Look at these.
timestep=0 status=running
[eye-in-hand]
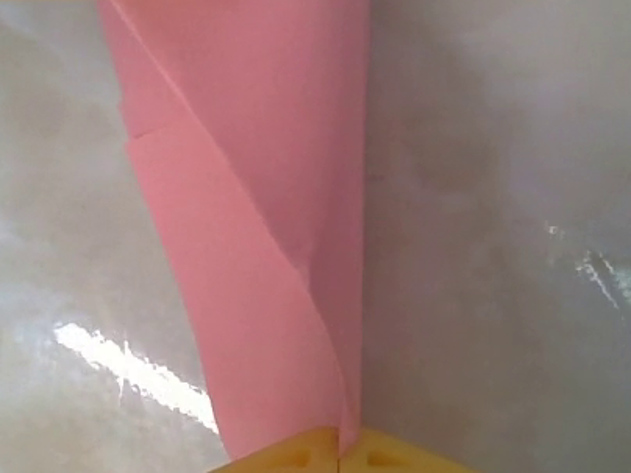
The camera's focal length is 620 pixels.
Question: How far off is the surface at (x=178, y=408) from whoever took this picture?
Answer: 11.0 centimeters

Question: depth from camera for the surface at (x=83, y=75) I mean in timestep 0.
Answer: 10.6 centimeters

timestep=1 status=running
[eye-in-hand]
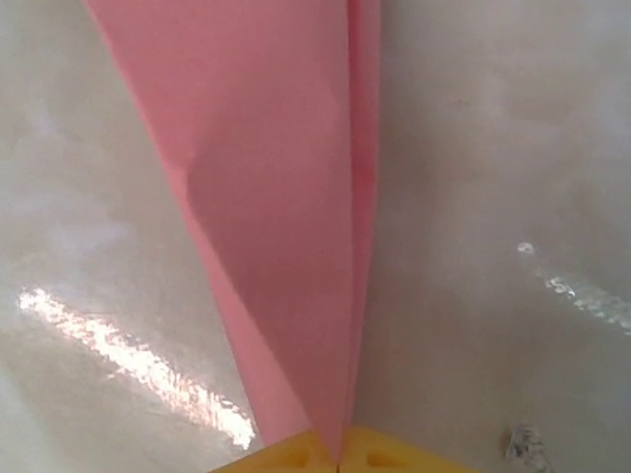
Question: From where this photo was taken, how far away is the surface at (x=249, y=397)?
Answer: 10.3 centimeters

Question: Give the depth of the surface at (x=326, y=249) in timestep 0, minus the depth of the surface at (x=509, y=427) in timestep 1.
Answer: -2.2 centimeters

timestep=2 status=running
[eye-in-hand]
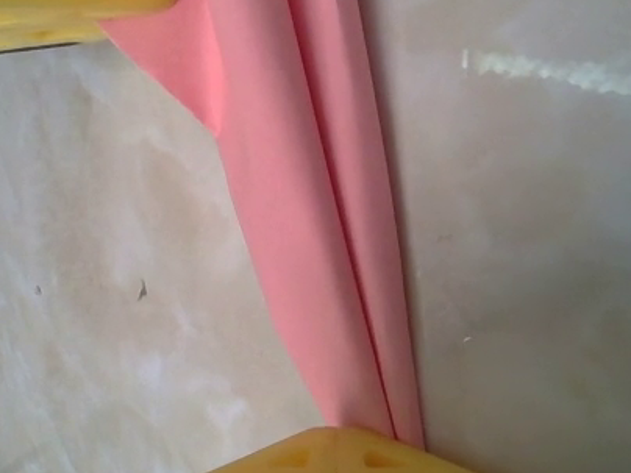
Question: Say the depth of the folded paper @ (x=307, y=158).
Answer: 8.1 centimeters

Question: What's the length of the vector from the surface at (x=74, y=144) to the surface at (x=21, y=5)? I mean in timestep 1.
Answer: 2.5 centimeters

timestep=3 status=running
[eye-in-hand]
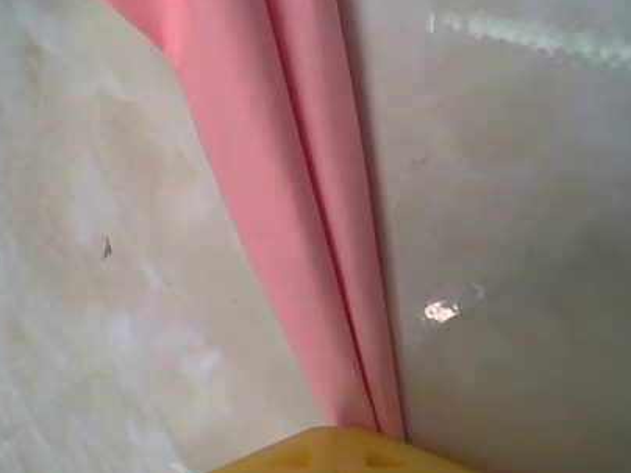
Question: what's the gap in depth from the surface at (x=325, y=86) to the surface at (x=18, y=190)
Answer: 8.4 centimeters

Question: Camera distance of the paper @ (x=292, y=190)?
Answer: 8.2 centimeters

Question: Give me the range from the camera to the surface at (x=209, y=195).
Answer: 10.5 centimeters

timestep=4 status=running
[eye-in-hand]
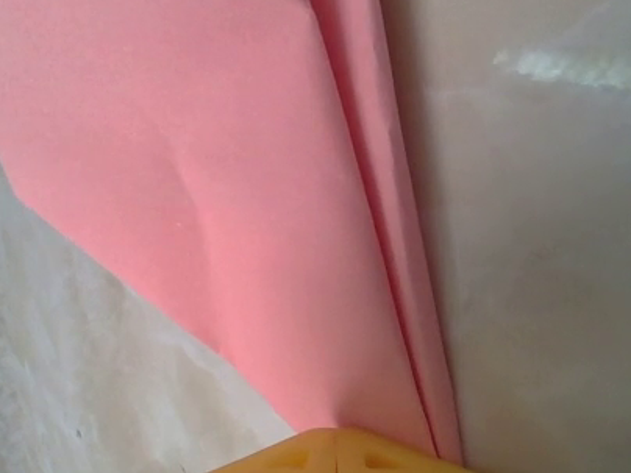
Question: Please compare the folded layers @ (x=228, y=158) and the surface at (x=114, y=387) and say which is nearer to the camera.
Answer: the folded layers @ (x=228, y=158)

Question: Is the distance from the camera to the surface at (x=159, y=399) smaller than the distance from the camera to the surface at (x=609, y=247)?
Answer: no

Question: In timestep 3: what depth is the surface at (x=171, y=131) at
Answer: 10.9 centimeters

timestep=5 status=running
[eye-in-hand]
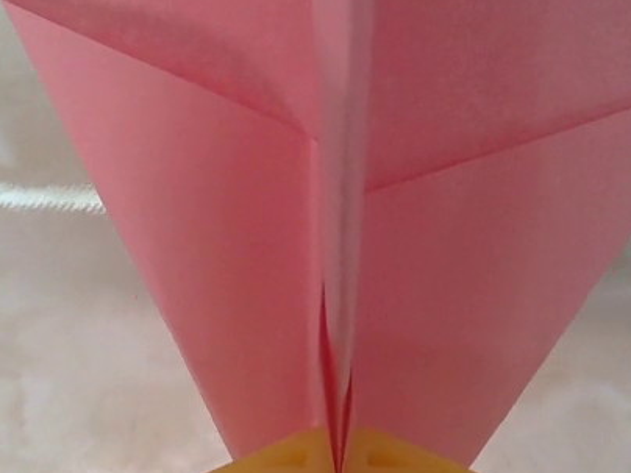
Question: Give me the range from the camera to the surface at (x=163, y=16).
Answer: 11.0 centimeters

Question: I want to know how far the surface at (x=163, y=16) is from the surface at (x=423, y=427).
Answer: 8.6 centimeters

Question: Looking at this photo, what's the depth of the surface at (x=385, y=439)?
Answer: 8.4 centimeters

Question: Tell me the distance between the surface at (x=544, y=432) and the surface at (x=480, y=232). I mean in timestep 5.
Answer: 5.1 centimeters

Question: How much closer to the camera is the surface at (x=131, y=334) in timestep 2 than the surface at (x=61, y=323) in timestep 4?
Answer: 4.0 centimeters

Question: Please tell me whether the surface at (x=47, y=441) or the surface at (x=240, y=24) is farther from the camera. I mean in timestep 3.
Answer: the surface at (x=47, y=441)

